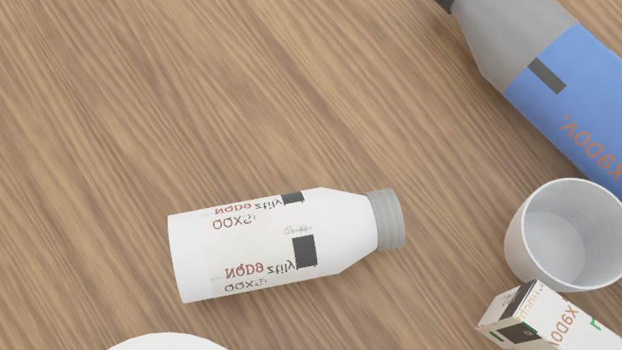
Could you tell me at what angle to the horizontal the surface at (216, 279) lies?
approximately 48 deg
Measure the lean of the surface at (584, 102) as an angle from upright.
approximately 52 deg
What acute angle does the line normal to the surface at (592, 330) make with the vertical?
approximately 0 deg
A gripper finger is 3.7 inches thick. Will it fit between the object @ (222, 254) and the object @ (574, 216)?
no
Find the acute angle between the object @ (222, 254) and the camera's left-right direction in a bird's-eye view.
approximately 12 deg
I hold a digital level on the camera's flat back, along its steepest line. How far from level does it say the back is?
approximately 20 deg
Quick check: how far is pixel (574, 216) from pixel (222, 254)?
approximately 7.3 inches
